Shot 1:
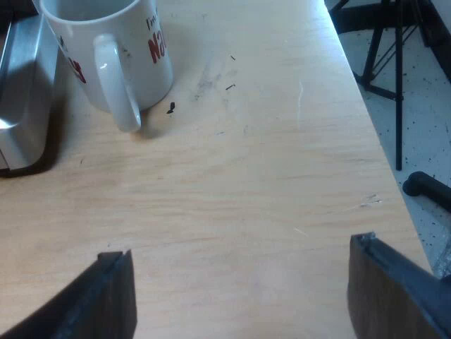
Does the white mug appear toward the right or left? Left
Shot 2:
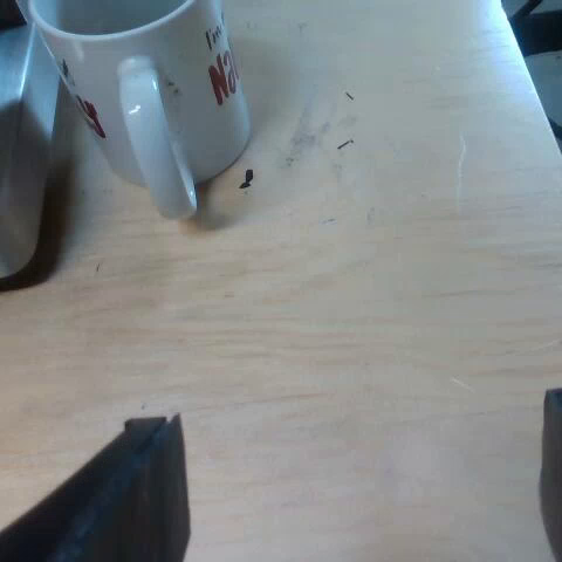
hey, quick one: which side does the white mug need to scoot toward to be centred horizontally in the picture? Right
